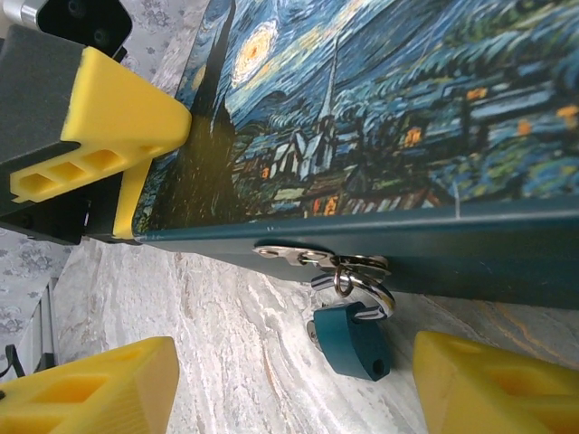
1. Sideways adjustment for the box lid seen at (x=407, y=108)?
0.018 m right or so.
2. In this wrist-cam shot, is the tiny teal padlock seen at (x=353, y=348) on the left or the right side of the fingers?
The tiny teal padlock seen at (x=353, y=348)? right.
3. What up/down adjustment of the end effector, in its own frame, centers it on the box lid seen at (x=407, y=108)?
Estimate: 0.064 m up.
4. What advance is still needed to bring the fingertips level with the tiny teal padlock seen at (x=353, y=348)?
Estimated 0.008 m.
